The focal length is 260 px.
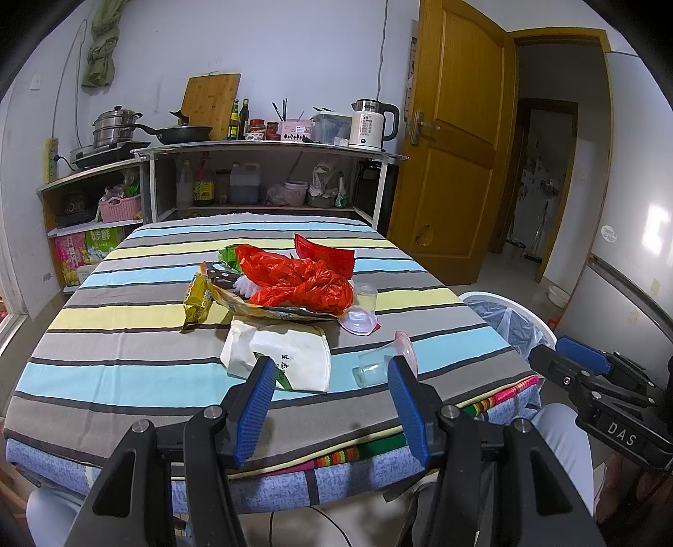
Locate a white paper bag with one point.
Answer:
(282, 358)

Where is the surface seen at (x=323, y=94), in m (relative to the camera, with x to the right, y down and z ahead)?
(-0.057, -1.124, 1.140)

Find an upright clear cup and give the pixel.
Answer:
[365, 295]

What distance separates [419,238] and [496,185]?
685 mm

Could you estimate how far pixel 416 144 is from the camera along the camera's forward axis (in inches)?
41.47

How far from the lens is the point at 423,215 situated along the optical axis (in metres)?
1.28

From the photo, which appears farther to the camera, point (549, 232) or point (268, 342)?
point (549, 232)

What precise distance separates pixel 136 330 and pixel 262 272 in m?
0.15

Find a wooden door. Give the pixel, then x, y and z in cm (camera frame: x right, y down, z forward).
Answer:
[454,168], at (65.7, -67.8, 117.1)

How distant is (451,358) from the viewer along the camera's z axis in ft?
0.80

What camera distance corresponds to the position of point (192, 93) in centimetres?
91.2

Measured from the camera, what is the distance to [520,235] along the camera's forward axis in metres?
2.73

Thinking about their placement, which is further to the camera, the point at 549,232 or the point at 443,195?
the point at 549,232

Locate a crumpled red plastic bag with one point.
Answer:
[295, 280]

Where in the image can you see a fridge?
(631, 253)

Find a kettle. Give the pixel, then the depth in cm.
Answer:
(370, 124), 89.8 cm

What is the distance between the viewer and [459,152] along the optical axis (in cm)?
112.4

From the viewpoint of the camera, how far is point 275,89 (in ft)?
3.49

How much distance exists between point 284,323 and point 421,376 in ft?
0.44

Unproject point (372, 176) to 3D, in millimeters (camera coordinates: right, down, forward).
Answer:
(229, -689, 1389)

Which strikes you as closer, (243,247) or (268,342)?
(268,342)

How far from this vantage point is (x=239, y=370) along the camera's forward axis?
0.18m

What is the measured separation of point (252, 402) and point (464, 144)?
4.986 feet
